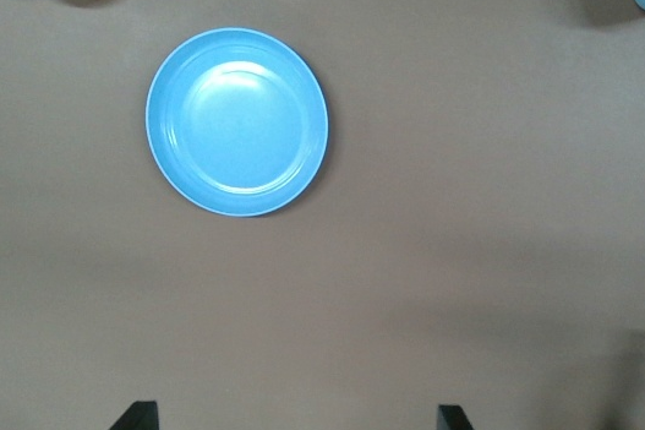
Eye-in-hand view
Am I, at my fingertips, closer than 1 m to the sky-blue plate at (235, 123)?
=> Yep
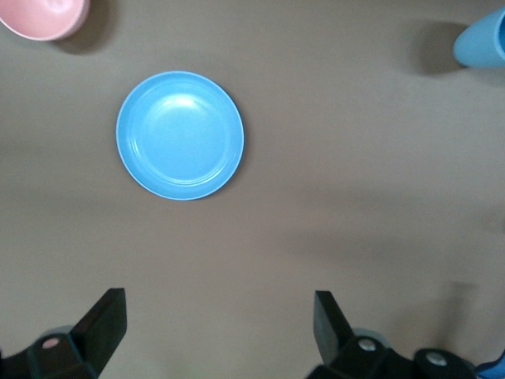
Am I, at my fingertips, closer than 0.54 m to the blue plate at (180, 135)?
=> Yep
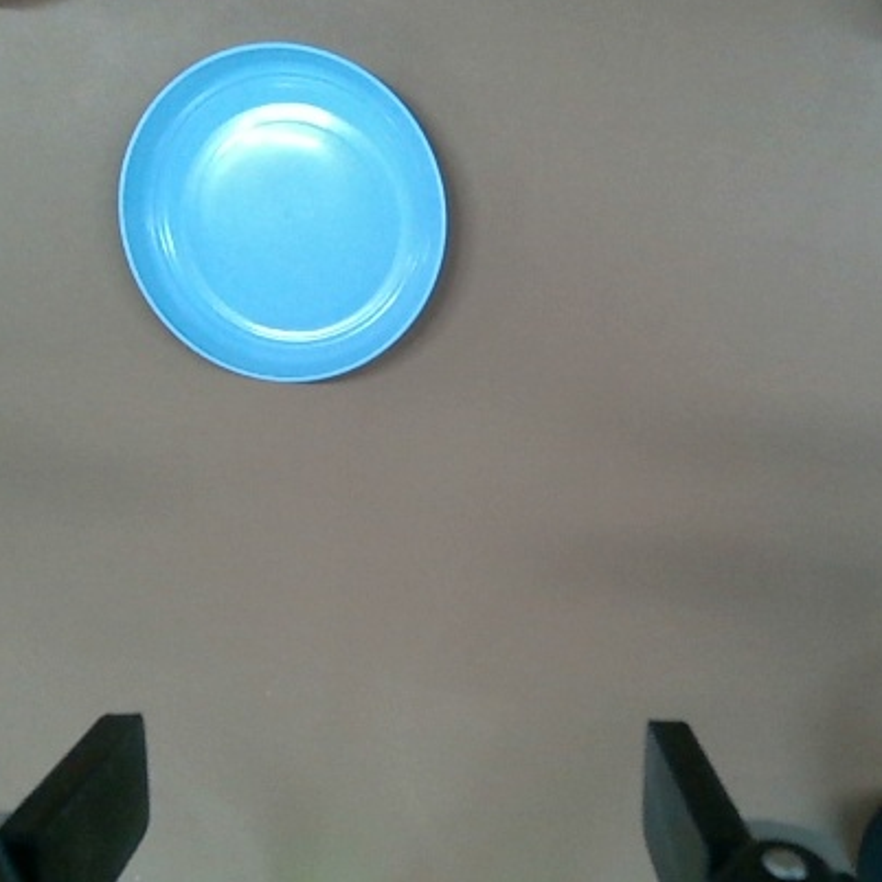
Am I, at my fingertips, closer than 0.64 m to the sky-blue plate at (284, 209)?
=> Yep
